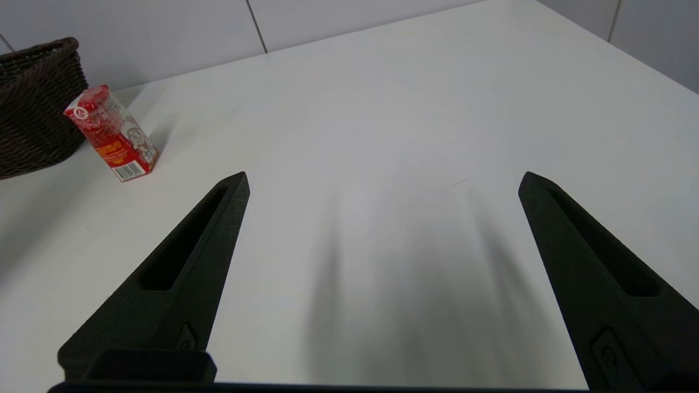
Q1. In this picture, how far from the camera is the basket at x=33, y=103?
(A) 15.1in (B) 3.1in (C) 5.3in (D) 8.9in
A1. A

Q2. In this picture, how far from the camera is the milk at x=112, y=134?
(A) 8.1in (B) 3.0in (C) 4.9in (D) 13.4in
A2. D

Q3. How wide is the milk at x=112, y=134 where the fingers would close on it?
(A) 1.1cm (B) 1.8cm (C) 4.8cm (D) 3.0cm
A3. C

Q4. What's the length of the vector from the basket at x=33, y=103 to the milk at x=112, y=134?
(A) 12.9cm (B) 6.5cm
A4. A

